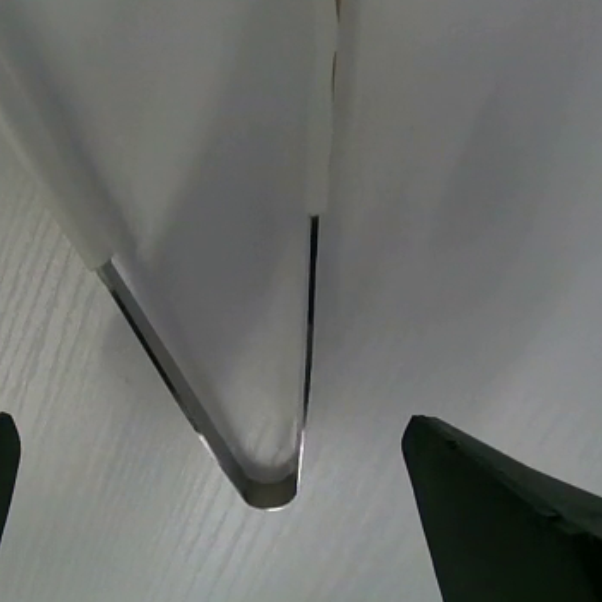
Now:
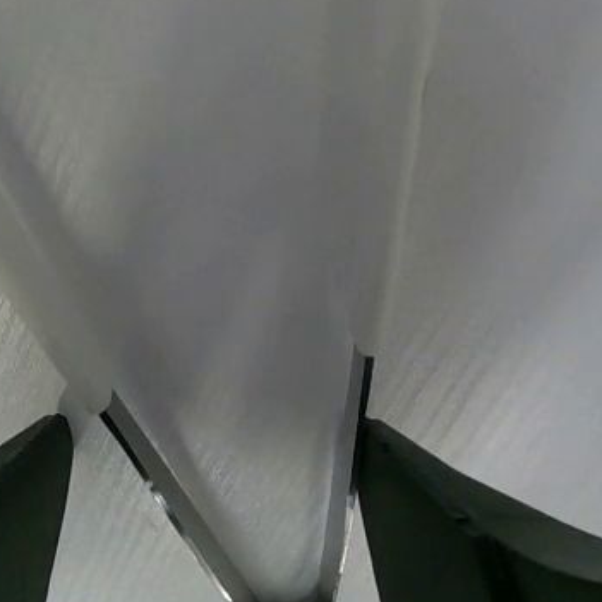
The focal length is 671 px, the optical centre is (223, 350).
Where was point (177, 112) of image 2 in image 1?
[161, 32]
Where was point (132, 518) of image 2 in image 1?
[133, 391]
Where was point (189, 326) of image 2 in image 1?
[176, 212]
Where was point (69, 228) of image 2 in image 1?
[78, 131]
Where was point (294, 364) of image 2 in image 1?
[264, 244]
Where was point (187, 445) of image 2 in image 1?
[177, 320]
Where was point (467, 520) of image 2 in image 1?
on the gripper
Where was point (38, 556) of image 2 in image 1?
on the gripper
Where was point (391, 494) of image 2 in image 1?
on the gripper
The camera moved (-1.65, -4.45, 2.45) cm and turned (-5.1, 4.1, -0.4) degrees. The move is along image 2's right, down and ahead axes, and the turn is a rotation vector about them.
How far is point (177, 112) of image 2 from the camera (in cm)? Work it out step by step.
Same point in image 1: (161, 32)
Lens distortion: small
Corrected for the turn = (161, 32) rotated by (5.1, -4.1, 0.4) degrees = (110, -49)
Parallax in y = -49 − 112 = -161 px
Pixels from centre = -49 − 350 = -399 px
Depth = (focal length × move down − pixels from centre × move ahead) ÷ parallax = (671 × (-4.45) − (-399) × 2.45) ÷ (-161) = (-2985.95 − (-977.55)) ÷ (-161) = -2008.4 ÷ (-161) = 12.5 cm
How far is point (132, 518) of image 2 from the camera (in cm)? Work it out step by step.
Same point in image 1: (133, 391)
Lens distortion: small
Corrected for the turn = (133, 391) rotated by (5.1, -4.1, 0.4) degrees = (84, 331)
Parallax in y = 331 − 518 = -187 px
Pixels from centre = 331 − 350 = -19 px
Depth = (focal length × move down − pixels from centre × move ahead) ÷ parallax = (671 × (-4.45) − (-19) × 2.45) ÷ (-187) = (-2985.95 − (-46.55)) ÷ (-187) = -2939.4 ÷ (-187) = 15.7 cm
